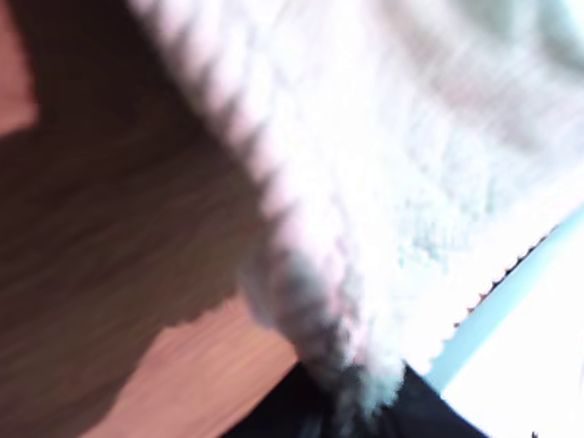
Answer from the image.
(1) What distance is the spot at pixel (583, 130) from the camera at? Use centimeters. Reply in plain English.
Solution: Looking through the camera, the spot at pixel (583, 130) is about 25.8 centimeters away.
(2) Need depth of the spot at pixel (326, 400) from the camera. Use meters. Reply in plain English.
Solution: Looking through the camera, the spot at pixel (326, 400) is about 0.103 meters away.
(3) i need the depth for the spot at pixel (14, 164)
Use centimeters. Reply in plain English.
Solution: The spot at pixel (14, 164) has a depth from the camera of 13.3 centimeters.
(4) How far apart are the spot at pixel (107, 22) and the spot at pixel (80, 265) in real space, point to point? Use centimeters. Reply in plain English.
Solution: The spot at pixel (107, 22) and the spot at pixel (80, 265) sit about 5.2 centimeters from each other.
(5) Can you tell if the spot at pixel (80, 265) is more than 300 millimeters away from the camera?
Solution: No
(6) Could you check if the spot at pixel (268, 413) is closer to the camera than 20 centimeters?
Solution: Yes
